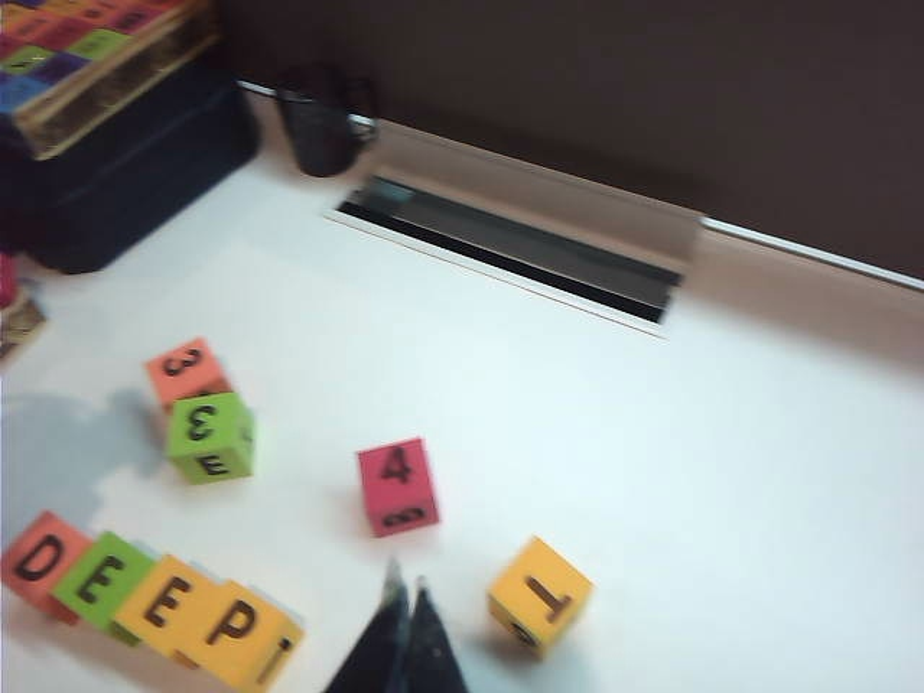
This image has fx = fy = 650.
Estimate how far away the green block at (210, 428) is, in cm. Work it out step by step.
Actual span ≈ 7.0 cm
Edges: (210, 394), (210, 481)
Apparent span = 481 − 394 = 87 px
Distance = focal length × actual span / apparent span = 650 × 7.0 / 87 = 52.3 cm
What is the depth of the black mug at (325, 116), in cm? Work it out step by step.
Actual span ≈ 10.7 cm
Edges: (286, 130), (376, 100)
Apparent span = √((376 − 286)² + (130 − 100)²) = 95 px
Distance = focal length × actual span / apparent span = 650 × 10.7 / 95 = 73.2 cm
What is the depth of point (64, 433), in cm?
56.9
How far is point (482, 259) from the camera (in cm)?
67.5
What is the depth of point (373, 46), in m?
0.69
